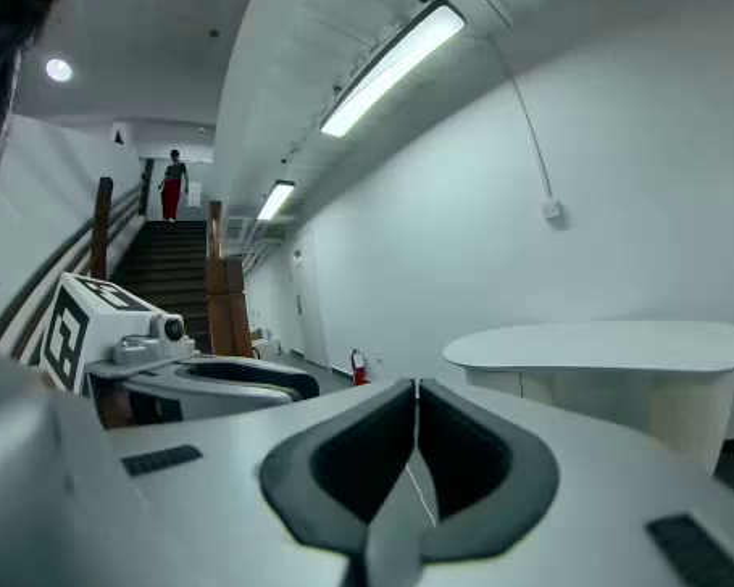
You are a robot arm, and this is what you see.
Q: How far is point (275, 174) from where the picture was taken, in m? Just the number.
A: 2.587
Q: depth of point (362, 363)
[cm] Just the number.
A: 250.7
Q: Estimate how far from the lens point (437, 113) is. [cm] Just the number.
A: 137.7
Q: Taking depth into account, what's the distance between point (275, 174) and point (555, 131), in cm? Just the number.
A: 272.7
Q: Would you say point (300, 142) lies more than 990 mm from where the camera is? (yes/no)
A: yes
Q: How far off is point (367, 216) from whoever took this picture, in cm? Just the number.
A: 213.4
